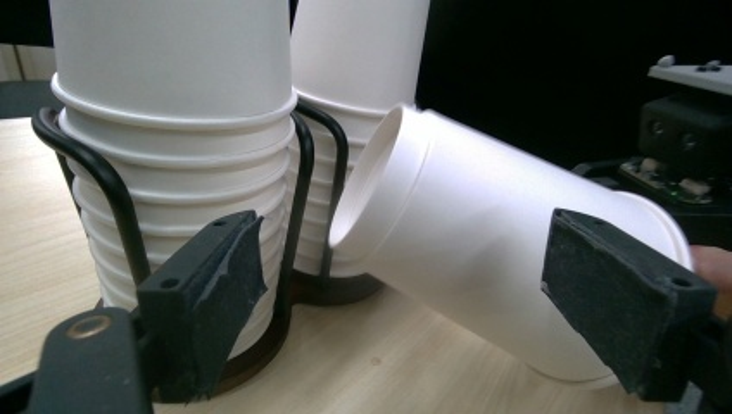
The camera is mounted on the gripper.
[request] The spot at pixel (214, 16) vs the spot at pixel (636, 337): is the first one nearer the camera?
1. No
2. Yes
[reply] 1
[request] Which is nearest the camera out of the spot at pixel (351, 81) and the spot at pixel (239, 83)?
1. the spot at pixel (351, 81)
2. the spot at pixel (239, 83)
[reply] 2
[request] In this picture, how far from the camera is the spot at pixel (677, 207)?
1. 25.6 centimetres
2. 38.0 centimetres
3. 17.2 centimetres
[reply] 3
